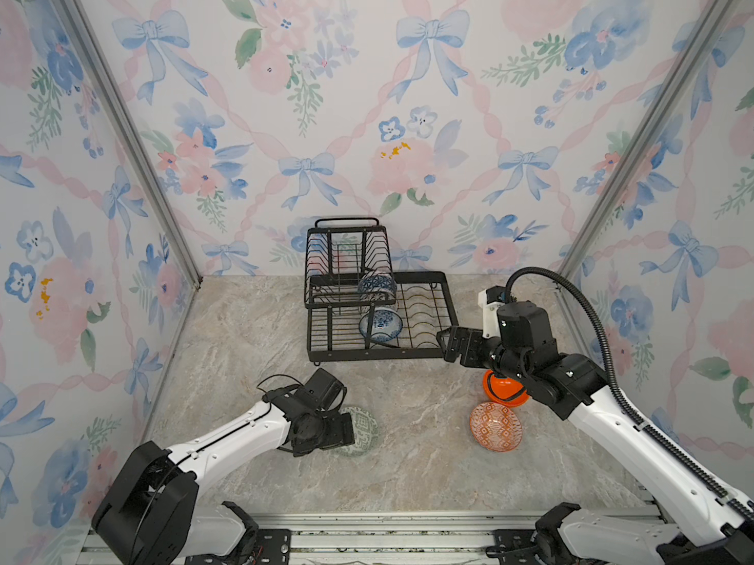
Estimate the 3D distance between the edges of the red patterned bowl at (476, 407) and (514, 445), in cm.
11.5
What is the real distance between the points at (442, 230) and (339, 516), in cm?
80.0
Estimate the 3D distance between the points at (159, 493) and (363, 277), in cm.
76.1
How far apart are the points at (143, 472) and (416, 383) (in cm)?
68.7
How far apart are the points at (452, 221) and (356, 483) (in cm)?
74.3
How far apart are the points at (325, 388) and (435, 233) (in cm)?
65.4
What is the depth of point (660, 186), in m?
0.863
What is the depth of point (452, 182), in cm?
100.6
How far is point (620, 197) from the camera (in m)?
0.990
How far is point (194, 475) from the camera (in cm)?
44.6
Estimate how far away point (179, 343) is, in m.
1.127
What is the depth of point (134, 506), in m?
0.454
